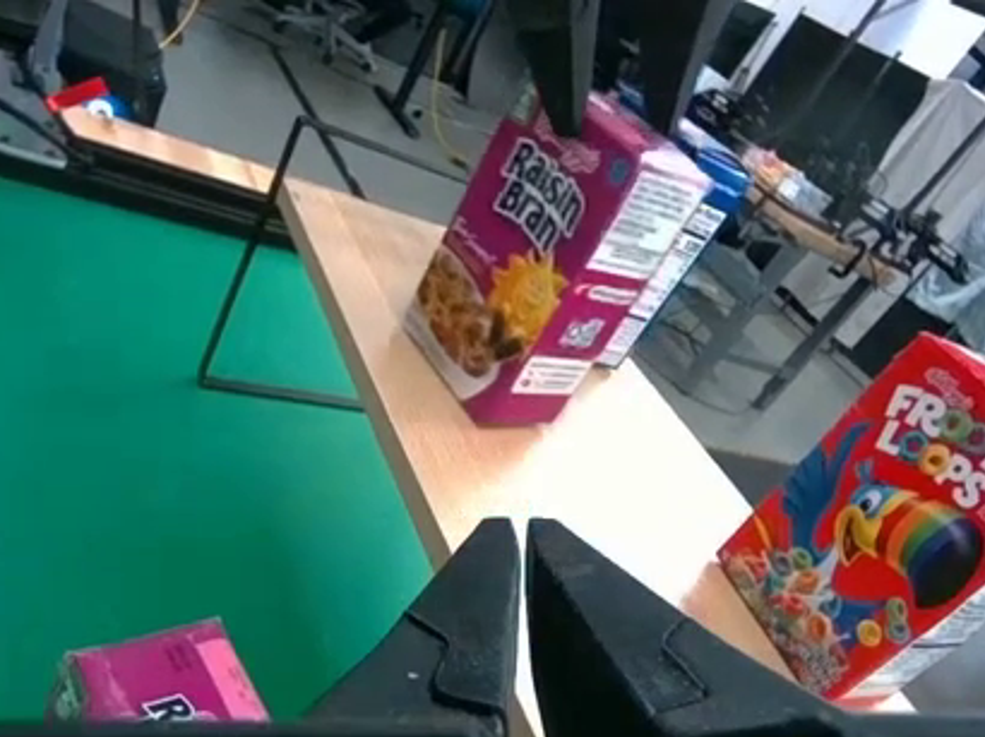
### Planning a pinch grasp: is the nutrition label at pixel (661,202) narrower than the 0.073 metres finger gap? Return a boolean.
true

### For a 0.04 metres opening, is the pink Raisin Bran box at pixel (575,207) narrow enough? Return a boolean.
false

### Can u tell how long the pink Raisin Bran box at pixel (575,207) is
Around 0.12 metres long.

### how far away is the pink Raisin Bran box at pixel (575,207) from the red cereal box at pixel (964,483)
About 0.16 metres, straight-line.

